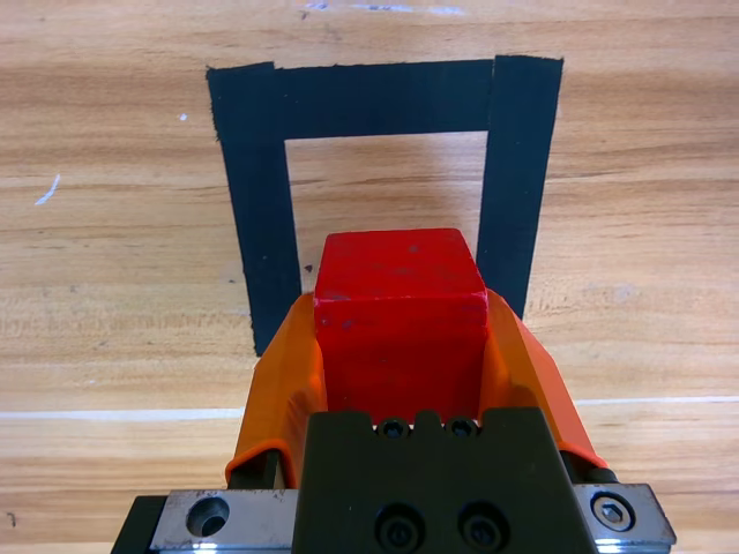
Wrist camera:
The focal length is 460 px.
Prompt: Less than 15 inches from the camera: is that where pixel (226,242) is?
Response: yes

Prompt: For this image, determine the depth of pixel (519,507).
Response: That's 2.4 inches.

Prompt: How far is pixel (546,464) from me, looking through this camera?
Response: That's 2.6 inches.

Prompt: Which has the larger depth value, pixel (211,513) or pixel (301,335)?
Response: It would be pixel (301,335).

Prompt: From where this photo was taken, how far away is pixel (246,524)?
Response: Maybe 2.8 inches.

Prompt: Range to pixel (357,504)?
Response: Depth: 2.5 inches.

